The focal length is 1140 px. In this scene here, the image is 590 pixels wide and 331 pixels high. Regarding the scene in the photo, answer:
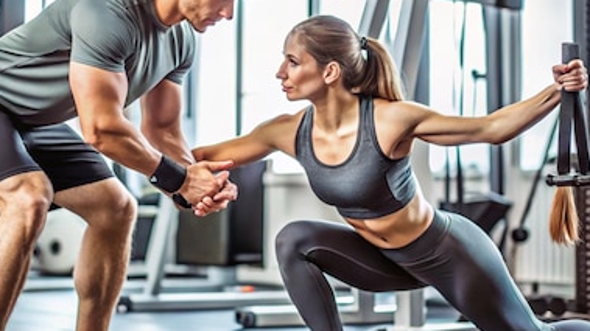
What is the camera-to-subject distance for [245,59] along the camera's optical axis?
856 centimetres

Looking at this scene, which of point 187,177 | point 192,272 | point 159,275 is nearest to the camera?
point 187,177

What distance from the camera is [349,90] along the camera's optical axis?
264 cm

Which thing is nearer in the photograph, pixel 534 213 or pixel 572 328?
pixel 572 328

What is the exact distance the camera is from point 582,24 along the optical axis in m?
4.67

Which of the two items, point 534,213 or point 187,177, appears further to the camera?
point 534,213

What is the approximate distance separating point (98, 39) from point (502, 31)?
4168 millimetres

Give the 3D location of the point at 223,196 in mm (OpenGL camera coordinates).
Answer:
(-152, -66, -2413)

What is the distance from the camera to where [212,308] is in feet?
19.2

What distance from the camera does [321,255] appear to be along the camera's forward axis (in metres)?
2.74

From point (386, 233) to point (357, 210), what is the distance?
87 mm

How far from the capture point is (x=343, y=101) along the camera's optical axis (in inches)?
104

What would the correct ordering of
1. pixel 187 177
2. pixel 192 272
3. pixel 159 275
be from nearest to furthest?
pixel 187 177, pixel 159 275, pixel 192 272

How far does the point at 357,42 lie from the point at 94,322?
93 cm

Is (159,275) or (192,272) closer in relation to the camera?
(159,275)

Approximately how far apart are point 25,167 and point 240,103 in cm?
599

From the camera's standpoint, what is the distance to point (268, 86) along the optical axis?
8.29m

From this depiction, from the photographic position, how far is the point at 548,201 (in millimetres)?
6030

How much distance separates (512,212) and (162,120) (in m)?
3.79

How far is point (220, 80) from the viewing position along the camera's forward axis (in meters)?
8.95

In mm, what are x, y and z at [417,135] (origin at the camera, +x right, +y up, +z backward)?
(276, 66, -2560)

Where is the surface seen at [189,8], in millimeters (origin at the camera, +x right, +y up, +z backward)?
(-238, 353, -2544)

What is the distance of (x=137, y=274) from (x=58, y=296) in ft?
5.11
